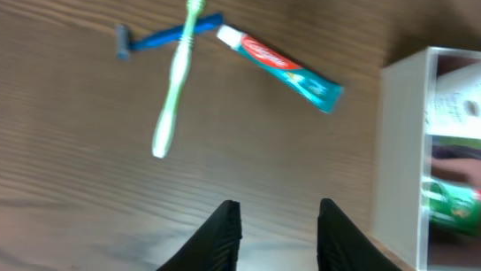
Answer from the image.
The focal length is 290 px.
1. Moving the green soap carton at pixel (x=453, y=200) away from the photo's centre by pushing: which side is the pusher on, right or left?
Left.
2. Nudging the green soap carton at pixel (x=453, y=200) so it sits further from the image's vertical centre line means moving it which way, right or left?
Right.
